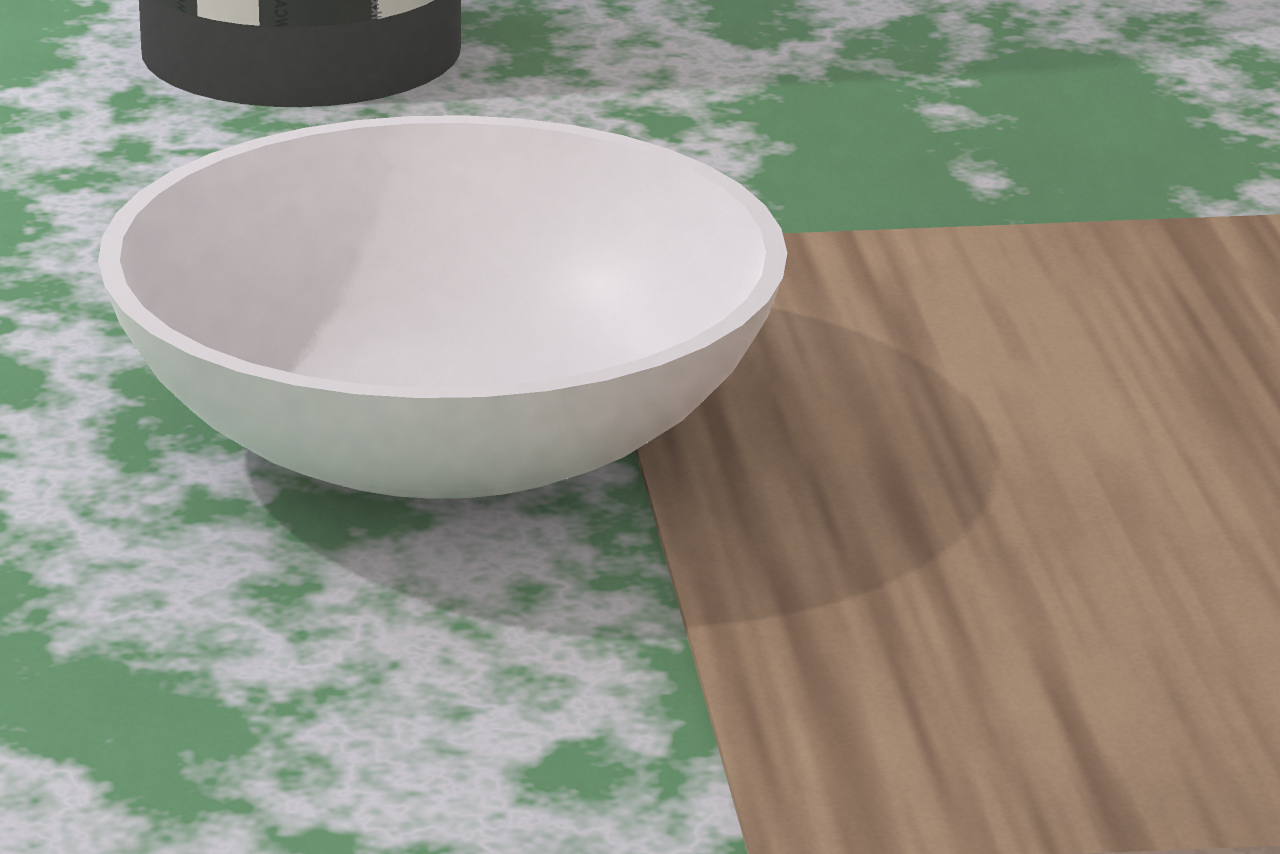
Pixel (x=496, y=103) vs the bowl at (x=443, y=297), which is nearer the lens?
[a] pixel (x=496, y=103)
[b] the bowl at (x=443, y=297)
b
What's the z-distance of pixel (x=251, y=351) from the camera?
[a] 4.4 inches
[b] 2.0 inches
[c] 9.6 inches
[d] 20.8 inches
d
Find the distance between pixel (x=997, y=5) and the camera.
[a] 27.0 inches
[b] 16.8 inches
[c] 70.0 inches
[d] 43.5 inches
a
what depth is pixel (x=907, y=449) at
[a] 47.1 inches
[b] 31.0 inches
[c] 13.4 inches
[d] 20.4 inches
d
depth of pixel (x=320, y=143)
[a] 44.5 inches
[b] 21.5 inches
b
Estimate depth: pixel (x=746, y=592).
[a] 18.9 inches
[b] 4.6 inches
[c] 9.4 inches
a
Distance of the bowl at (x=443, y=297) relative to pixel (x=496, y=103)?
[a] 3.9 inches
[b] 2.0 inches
a
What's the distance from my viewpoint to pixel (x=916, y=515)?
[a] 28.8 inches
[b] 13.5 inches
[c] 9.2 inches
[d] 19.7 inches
d
